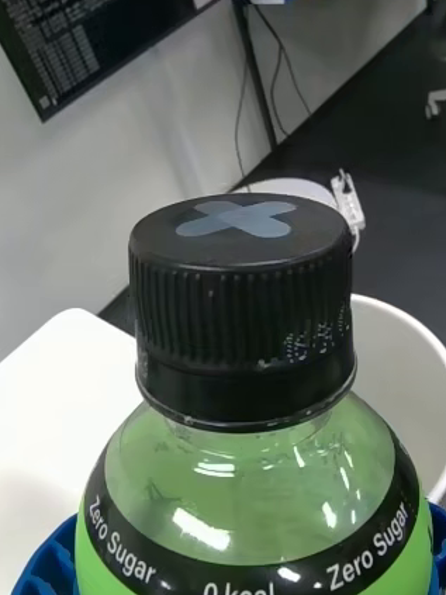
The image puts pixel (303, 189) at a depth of 214 centimetres.
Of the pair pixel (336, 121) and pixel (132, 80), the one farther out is pixel (336, 121).
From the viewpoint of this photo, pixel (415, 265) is 174 centimetres away.
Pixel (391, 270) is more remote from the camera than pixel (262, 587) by 167 centimetres.
